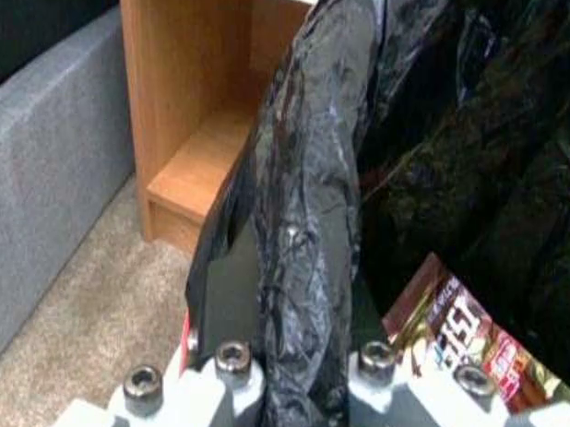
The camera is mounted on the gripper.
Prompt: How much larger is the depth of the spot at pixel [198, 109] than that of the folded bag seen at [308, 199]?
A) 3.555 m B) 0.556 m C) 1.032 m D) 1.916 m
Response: B)

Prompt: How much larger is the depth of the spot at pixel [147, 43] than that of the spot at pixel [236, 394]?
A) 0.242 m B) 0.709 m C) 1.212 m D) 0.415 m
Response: D)

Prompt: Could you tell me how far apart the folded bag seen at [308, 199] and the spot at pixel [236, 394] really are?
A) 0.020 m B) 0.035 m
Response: B)

